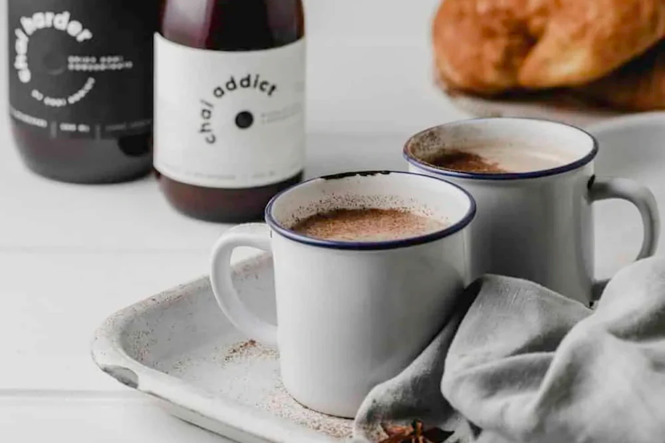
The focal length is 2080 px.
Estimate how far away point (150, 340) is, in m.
0.894
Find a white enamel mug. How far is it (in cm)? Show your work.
Location: (352, 285)
Endpoints: (278, 347), (461, 189)
Size in pixels = √((461 − 278)² + (347 − 189)²) = 242 px
Actual size ≈ 9.6 cm
Distance from the camera = focal length × actual size / size in pixels = 2080 × 9.6 / 242 = 82.5 cm
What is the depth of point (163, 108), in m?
1.057
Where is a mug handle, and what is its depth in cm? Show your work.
Location: (226, 283)
Endpoints: (234, 227), (249, 336)
Size in pixels = √((249 − 234)² + (336 − 227)²) = 110 px
Actual size ≈ 4.6 cm
Distance from the camera = focal length × actual size / size in pixels = 2080 × 4.6 / 110 = 87.0 cm
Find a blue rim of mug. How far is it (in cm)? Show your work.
Location: (369, 244)
Endpoints: (267, 222), (473, 218)
Size in pixels = √((473 − 267)² + (222 − 218)²) = 206 px
Actual size ≈ 7.9 cm
Distance from the camera = focal length × actual size / size in pixels = 2080 × 7.9 / 206 = 79.8 cm
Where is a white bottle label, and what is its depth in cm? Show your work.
Location: (229, 115)
Endpoints: (155, 108), (304, 120)
Size in pixels = √((304 − 155)² + (120 − 108)²) = 149 px
Actual size ≈ 7.5 cm
Distance from the camera = focal length × actual size / size in pixels = 2080 × 7.5 / 149 = 104.7 cm
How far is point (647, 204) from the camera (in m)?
0.913
